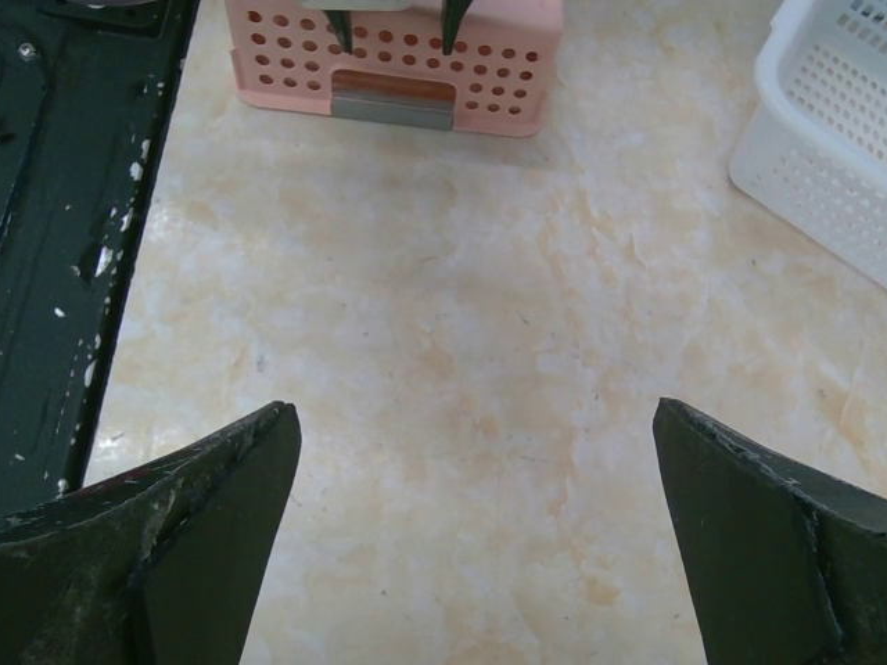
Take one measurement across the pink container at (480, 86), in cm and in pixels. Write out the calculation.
Real span ≈ 19.4 cm
Edge pixels: (234, 68), (553, 68)
Span in pixels = 553 - 234 = 319 px
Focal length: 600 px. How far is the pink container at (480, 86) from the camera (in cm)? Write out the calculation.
Distance = focal length × real span / span in pixels = 600 × 19.4 / 319 = 36.5 cm
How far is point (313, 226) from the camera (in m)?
0.368
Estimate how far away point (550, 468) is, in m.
0.350
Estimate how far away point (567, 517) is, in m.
0.343
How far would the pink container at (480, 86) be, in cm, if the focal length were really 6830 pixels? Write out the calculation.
Distance = focal length × real span / span in pixels = 6830 × 19.4 / 319 = 415.4 cm
